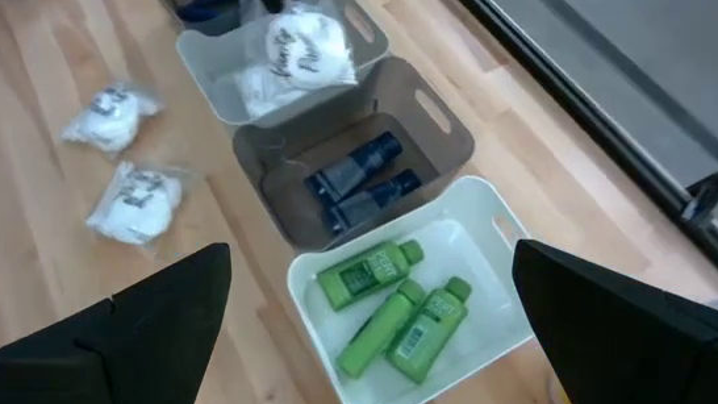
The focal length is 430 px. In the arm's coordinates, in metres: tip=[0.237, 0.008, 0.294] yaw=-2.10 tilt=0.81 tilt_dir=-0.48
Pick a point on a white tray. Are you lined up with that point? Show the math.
White tray: pixel (467, 246)
Where the gripper would land if lowered straight down: (370, 358)
Gap right in the image ≈ 0.101 m
Gap up in the image ≈ 0.109 m
Image right, in the arm's axes = (cos(yaw), sin(yaw)) = (cos(-2.10), sin(-2.10)) = (-0.505, -0.863)
Image up, in the arm's axes = (-sin(yaw), cos(yaw)) = (0.863, -0.505)
Move = gap right × image right + gap up × image up = 0.101 × (-0.505, -0.863) + 0.109 × (0.863, -0.505) = (0.043, -0.142) m
New position = tip + move = (0.237, 0.008) + (0.043, -0.142) = (0.280, -0.134) m
Distance to move = √(0.043² + (-0.142)²) = 0.148 m
Lined up (within 0.02 m)? 0.148 ≥ 0.02, so no
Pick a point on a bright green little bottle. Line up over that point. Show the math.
Bright green little bottle: pixel (350, 280)
Where the gripper would land if lowered straight down: (370, 358)
Gap right in the image ≈ -0.016 m
Gap up in the image ≈ 0.066 m
Image right, in the arm's axes = (cos(yaw), sin(yaw)) = (cos(-2.10), sin(-2.10)) = (-0.505, -0.863)
Image up, in the arm's axes = (-sin(yaw), cos(yaw)) = (0.863, -0.505)
Move = gap right × image right + gap up × image up = -0.016 × (-0.505, -0.863) + 0.066 × (0.863, -0.505) = (0.065, -0.020) m
New position = tip + move = (0.237, 0.008) + (0.065, -0.020) = (0.302, -0.012) m
Distance to move = √(0.065² + (-0.020)²) = 0.068 m
Lined up already (within 0.02 m)? 0.068 ≥ 0.02, so no
